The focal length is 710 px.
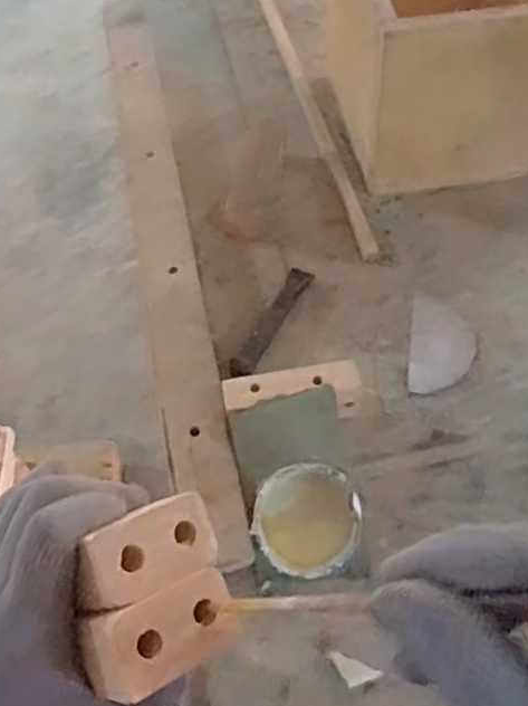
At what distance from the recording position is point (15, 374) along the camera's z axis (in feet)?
5.169

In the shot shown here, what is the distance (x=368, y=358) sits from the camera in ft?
2.269

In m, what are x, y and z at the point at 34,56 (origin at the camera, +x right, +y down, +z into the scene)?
(-0.755, -0.972, 2.277)

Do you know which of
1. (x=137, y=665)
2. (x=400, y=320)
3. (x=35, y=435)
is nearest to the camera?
(x=137, y=665)

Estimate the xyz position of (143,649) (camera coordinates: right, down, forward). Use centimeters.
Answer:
(-4.1, 10.2, 25.5)

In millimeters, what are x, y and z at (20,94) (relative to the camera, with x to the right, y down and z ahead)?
(-772, -820, 2211)

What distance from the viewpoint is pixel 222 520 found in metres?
0.574

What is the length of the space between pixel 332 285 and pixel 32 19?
2.127 meters

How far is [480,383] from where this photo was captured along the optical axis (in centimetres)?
67.6

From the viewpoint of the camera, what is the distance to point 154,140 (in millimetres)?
811

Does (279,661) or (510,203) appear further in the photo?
(510,203)

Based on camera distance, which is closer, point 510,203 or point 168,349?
point 168,349

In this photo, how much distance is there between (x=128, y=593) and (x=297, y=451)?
1.165 ft

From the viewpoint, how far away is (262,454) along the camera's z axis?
0.601 meters

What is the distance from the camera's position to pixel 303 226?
772 mm

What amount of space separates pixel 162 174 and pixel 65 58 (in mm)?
1758

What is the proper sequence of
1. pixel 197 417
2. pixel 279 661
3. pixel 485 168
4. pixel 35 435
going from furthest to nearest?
pixel 35 435 → pixel 485 168 → pixel 197 417 → pixel 279 661

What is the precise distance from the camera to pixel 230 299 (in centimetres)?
72.3

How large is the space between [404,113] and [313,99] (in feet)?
0.699

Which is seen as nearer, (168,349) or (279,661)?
(279,661)

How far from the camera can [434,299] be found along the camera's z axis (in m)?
0.728

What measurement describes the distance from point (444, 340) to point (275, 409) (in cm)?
20.1

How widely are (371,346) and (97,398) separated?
0.971 metres
